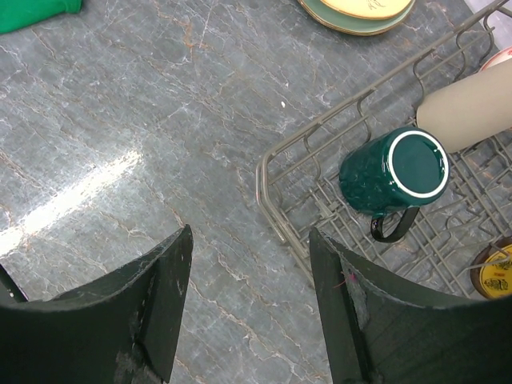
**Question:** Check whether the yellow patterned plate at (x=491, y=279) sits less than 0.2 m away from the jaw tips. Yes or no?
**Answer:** no

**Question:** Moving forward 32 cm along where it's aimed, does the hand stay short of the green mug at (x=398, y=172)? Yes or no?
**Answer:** no

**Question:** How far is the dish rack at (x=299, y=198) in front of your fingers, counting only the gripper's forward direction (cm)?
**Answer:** Only counting the approach direction, the dish rack at (x=299, y=198) is forward of the fingertip plane by 16 cm.

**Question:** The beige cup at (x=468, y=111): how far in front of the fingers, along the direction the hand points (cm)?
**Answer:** Ignoring sideways offset, the beige cup at (x=468, y=111) is ahead of the fingertips along the gripper's pointing direction by 21 cm.

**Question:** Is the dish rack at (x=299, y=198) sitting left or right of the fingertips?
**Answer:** To reach the dish rack at (x=299, y=198), the hand has to go right.

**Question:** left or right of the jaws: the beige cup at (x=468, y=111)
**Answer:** In the photo, the beige cup at (x=468, y=111) is found to the right of the gripper.

